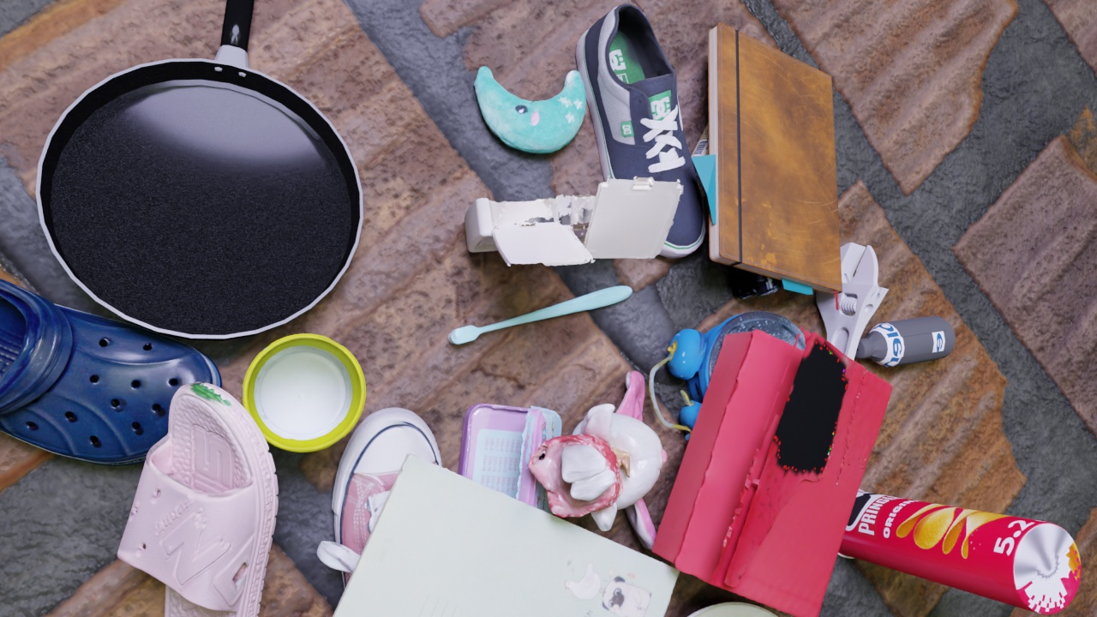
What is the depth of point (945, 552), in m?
0.653
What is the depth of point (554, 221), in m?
0.591
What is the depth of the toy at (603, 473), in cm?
64.2
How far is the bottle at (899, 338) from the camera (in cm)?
80.5
